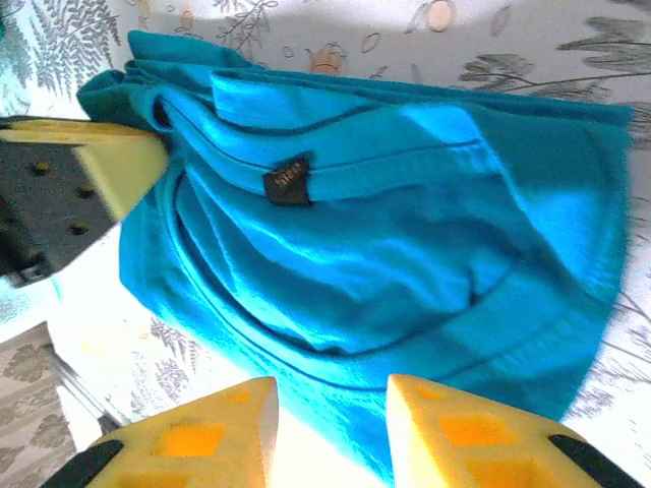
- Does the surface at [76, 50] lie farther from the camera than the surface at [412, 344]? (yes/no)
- Yes
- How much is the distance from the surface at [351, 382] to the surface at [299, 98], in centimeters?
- Estimated: 9.8cm.
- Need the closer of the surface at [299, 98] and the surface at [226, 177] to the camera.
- The surface at [299, 98] is closer to the camera.
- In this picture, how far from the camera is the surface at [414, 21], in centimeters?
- I'd say 12.7cm.
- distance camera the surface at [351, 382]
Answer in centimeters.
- Roughly 14.0cm from the viewpoint.
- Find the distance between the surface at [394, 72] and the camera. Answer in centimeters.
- The depth is 13.6cm.
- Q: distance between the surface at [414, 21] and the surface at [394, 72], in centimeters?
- About 1.6cm apart.
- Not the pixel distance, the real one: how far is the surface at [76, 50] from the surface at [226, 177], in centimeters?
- That's roughly 20.9cm.
